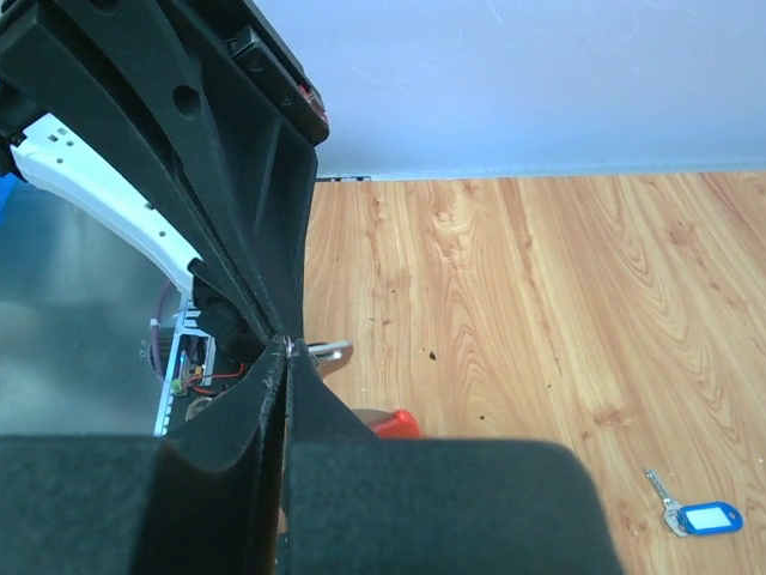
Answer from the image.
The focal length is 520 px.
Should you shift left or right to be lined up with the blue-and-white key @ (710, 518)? Right.
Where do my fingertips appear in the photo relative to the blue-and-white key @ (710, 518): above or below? Above.
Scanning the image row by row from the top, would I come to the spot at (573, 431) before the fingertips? No.
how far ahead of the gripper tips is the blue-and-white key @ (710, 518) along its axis Approx. 4.1 cm.
